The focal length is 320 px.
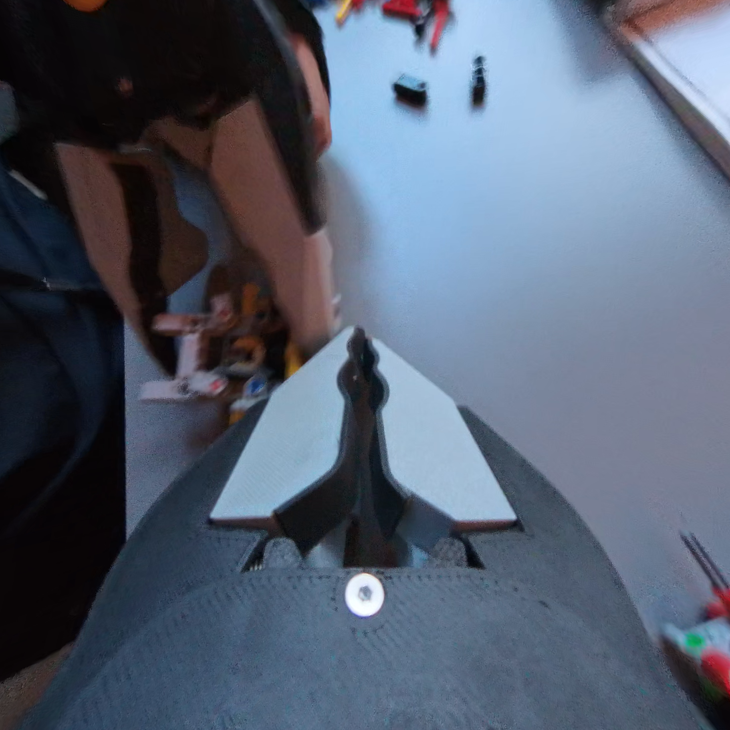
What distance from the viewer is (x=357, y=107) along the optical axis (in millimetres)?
203

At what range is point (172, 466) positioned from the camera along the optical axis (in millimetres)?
162

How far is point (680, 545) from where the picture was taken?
0.360ft

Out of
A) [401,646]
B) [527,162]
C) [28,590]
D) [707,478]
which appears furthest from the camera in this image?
[28,590]

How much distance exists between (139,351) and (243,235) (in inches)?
4.71

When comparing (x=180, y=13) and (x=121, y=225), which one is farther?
(x=121, y=225)

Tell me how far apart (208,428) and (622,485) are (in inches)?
7.13

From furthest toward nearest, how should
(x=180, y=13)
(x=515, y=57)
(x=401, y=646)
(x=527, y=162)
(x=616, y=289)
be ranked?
(x=515, y=57) → (x=527, y=162) → (x=616, y=289) → (x=180, y=13) → (x=401, y=646)

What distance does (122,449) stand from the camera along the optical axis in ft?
0.716

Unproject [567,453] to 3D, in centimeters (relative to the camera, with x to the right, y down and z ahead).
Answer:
(7.8, 3.5, 12.5)

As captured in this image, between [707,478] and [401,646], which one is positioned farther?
[707,478]

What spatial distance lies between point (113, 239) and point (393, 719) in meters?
0.169

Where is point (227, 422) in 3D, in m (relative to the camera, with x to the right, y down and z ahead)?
(-0.070, 0.030, 0.162)

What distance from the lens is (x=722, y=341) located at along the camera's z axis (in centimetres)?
12.5

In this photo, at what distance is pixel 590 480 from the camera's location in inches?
4.77

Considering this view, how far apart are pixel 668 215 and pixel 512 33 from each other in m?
0.142

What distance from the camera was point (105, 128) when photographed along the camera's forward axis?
0.402 ft

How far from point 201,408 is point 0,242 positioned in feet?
0.527

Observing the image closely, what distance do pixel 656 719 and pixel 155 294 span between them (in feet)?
0.620

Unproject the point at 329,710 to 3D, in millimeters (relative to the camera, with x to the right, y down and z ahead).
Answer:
(-4, 42, 38)

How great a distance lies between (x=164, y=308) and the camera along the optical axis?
156 millimetres

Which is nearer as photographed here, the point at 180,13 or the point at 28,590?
the point at 180,13

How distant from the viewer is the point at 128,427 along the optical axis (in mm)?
175
